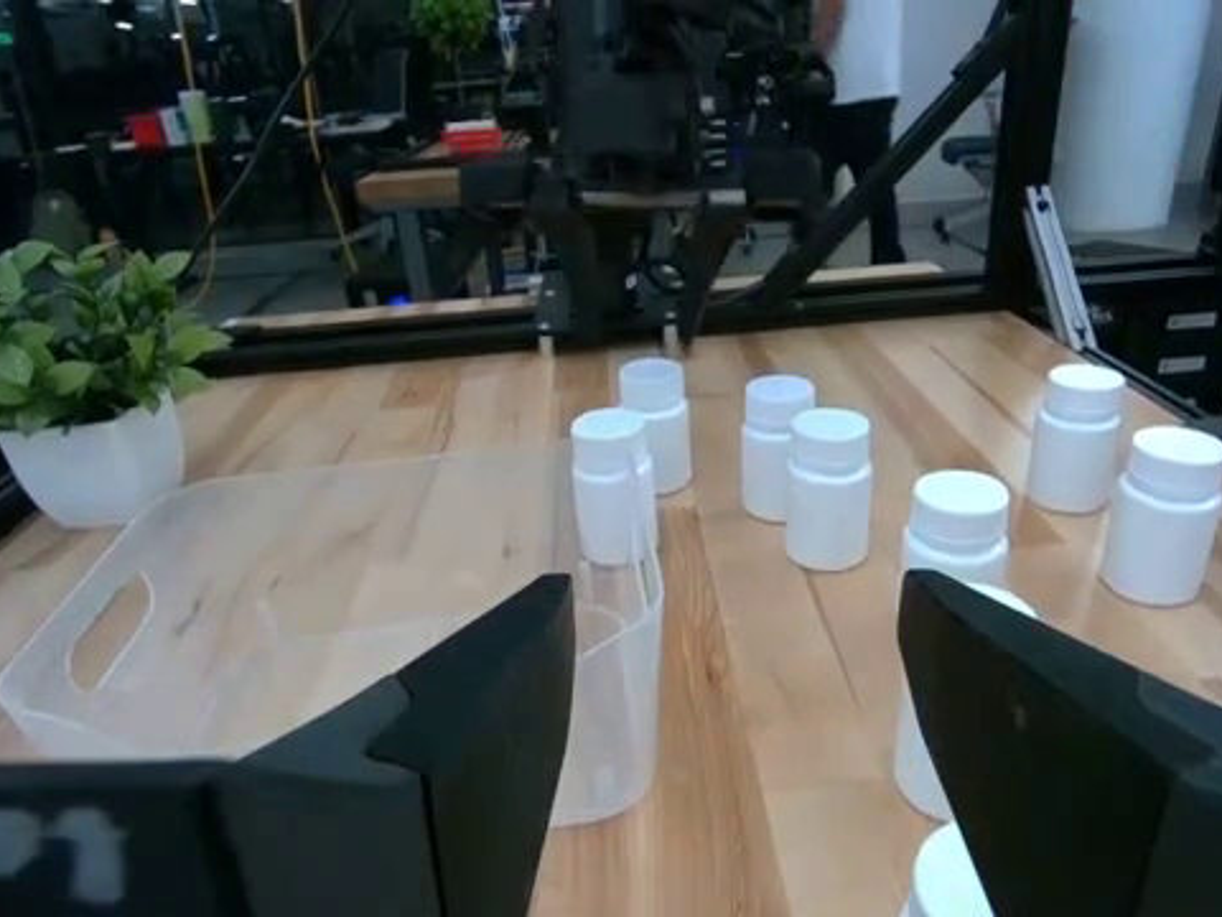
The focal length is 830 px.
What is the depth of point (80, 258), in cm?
43.1
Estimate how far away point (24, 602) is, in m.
0.41
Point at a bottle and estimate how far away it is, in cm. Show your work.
Position in the image: (1169, 485)
Edges: (1143, 601), (1186, 431)
Size in the image = sqrt((1186 - 1143)**2 + (601 - 431)**2) = 175 px
Real size ~ 7.6 cm
Depth = focal length * real size / size in the image = 830 * 7.6 / 175 = 36.0 cm
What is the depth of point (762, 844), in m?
0.26
